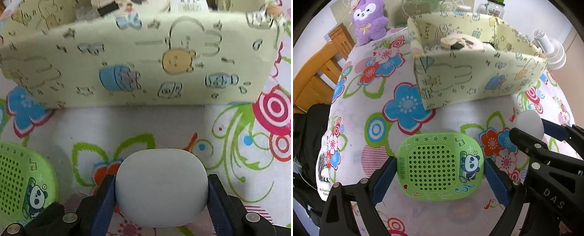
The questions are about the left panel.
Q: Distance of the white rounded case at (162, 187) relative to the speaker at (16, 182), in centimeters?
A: 11 centimeters
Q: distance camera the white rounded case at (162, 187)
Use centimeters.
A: 11 centimeters
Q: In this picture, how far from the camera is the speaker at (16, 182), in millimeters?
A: 127 millimeters
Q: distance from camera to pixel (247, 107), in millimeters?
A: 170 millimeters
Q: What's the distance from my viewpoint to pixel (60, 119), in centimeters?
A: 19 centimeters
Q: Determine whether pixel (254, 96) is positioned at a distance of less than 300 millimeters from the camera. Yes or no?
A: yes
